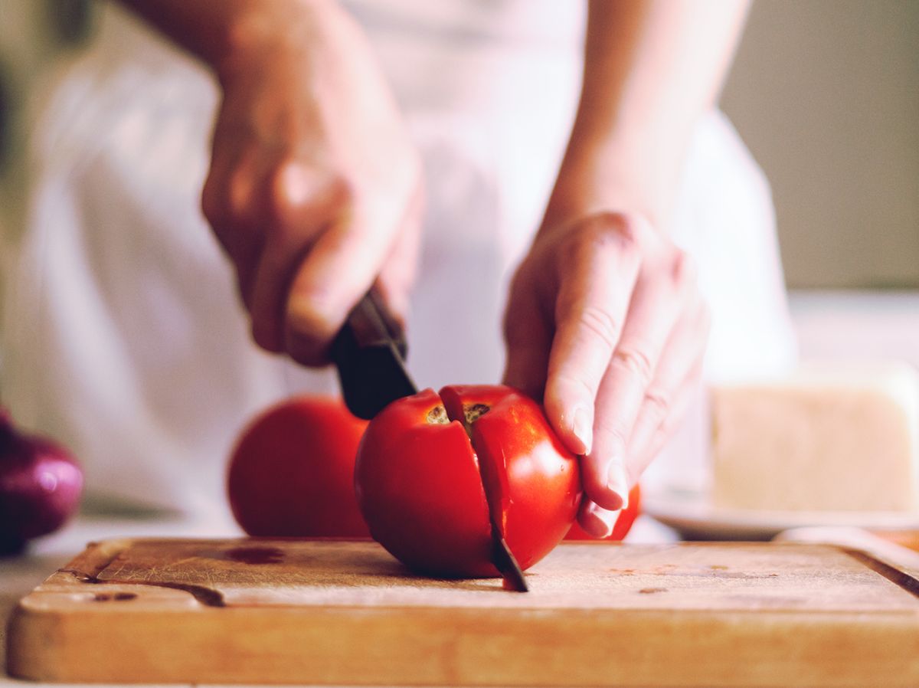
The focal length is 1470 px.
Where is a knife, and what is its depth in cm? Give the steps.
Location: (387, 383)
Edge pixels: (349, 313), (518, 590)
Apparent span = √((518 - 349)² + (590 - 313)²) = 324 px
True span ≈ 11.7 cm
Distance = focal length · true span / apparent span = 1470 · 11.7 / 324 = 53.1 cm
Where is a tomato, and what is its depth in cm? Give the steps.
Location: (463, 477)
Edge pixels: (354, 473), (579, 485)
Apparent span = √((579 - 354)² + (485 - 473)²) = 225 px
True span ≈ 6.9 cm
Distance = focal length · true span / apparent span = 1470 · 6.9 / 225 = 45.1 cm
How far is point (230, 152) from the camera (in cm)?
59.1
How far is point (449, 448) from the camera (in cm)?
45.3
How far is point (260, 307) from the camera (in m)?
0.581
